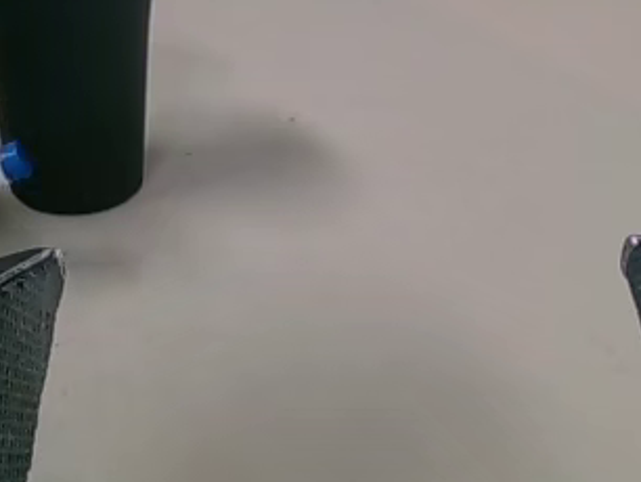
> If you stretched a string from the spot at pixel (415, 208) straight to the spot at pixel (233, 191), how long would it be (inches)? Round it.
About 3 in.
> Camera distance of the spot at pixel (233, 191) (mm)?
About 365 mm.
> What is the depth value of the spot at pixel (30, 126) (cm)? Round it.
About 31 cm.
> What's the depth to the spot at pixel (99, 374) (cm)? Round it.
About 26 cm.
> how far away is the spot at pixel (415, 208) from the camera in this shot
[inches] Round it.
About 14 in.
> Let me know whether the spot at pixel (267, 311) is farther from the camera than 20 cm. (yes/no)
Yes.
